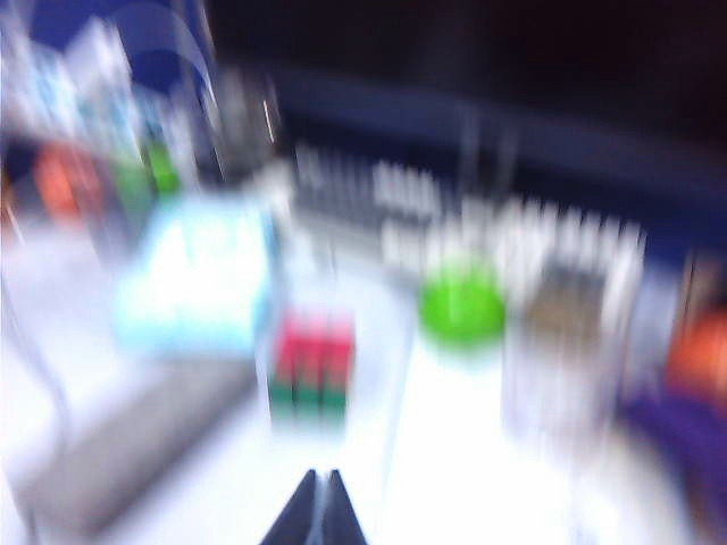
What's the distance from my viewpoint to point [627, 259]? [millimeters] 505 millimeters.
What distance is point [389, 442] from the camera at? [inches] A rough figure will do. 15 inches.
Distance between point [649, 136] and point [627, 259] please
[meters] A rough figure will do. 0.14 meters.
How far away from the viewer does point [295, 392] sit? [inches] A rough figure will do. 15 inches.
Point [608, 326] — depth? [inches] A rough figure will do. 17 inches.
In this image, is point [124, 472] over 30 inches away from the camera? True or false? False.
